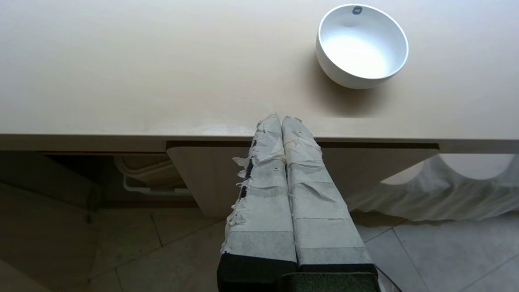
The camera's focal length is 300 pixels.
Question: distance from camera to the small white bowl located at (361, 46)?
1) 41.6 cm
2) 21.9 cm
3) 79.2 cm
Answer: 1)

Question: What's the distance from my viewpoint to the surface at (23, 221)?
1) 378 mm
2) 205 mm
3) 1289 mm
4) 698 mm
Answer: 4)

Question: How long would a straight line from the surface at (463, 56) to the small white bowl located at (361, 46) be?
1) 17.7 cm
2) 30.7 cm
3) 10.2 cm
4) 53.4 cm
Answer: 1)

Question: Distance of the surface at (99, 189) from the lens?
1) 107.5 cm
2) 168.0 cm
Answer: 1)

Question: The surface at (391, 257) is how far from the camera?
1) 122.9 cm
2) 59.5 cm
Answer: 1)

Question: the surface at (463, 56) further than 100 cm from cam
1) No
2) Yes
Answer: 1)

